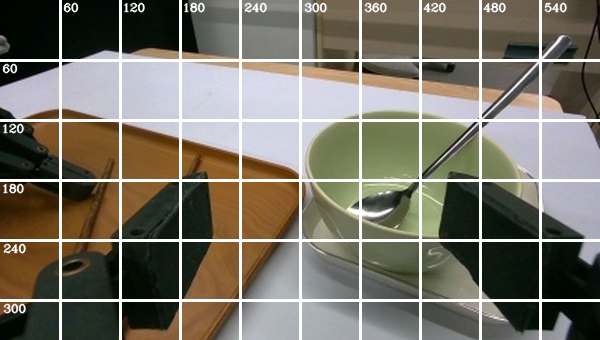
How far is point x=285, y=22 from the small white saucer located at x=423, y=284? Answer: 1.472 m
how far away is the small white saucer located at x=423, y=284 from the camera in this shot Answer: 0.186 m
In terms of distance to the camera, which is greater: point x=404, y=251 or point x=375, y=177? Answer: point x=375, y=177
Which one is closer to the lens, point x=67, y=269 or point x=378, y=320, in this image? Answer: point x=67, y=269
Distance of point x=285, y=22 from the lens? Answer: 1.435 m
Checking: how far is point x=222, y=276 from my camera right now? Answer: 0.198 m
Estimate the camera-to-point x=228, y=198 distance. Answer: 0.256 m
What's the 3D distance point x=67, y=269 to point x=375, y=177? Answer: 0.209 m
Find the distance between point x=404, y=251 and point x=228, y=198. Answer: 0.153 m
